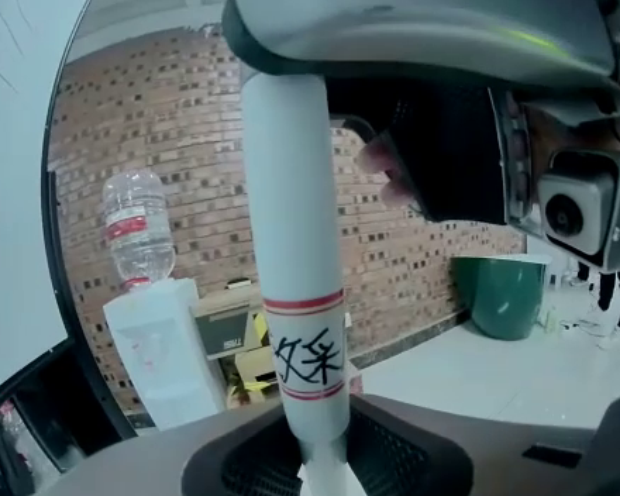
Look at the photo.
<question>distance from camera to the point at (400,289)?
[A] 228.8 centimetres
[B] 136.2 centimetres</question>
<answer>B</answer>
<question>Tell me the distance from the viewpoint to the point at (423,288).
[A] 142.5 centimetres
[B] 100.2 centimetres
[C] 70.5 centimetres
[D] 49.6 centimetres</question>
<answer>A</answer>
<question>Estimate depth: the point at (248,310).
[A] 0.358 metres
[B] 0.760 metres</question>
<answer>B</answer>
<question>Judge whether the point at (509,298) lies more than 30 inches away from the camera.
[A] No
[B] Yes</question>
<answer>B</answer>
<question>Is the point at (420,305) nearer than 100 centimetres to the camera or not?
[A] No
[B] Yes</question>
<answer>A</answer>
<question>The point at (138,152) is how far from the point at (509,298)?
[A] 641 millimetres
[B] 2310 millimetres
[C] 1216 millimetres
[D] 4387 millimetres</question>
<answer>B</answer>
